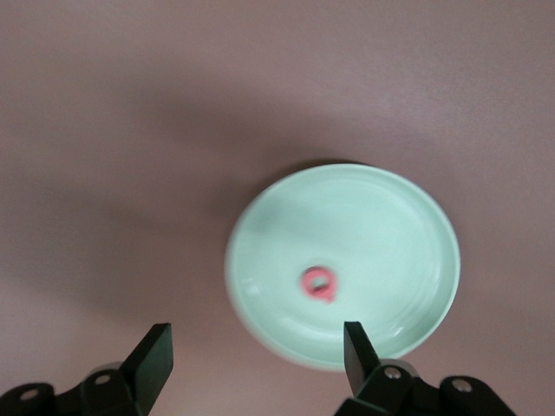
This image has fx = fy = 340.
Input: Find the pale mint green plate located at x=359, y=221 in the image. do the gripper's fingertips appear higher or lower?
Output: lower
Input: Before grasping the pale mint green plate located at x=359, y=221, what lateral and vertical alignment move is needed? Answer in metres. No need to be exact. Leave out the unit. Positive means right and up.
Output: 0.08, 0.03
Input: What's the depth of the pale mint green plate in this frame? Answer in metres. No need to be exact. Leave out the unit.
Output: 0.30
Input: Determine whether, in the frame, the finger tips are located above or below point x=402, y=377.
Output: above
